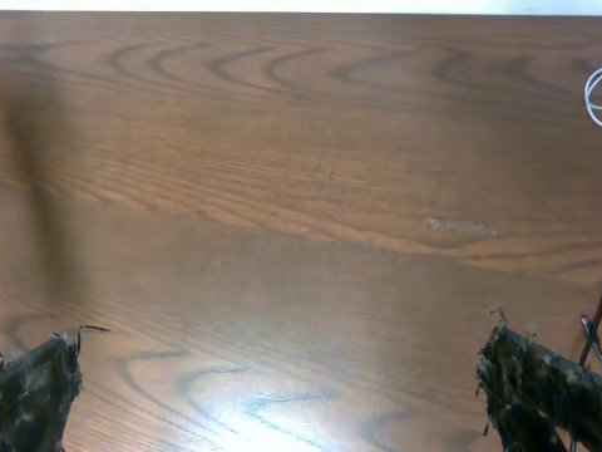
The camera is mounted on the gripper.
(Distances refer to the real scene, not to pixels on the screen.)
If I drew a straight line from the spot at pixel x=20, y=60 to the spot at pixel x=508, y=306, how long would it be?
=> 0.893 meters
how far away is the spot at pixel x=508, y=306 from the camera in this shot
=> 0.488 meters
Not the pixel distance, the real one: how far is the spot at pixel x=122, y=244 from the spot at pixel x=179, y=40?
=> 0.351 meters
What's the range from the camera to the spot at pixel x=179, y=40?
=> 0.662 meters
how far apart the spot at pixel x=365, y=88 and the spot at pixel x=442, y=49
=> 0.116 meters
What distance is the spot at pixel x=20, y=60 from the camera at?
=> 0.715 meters
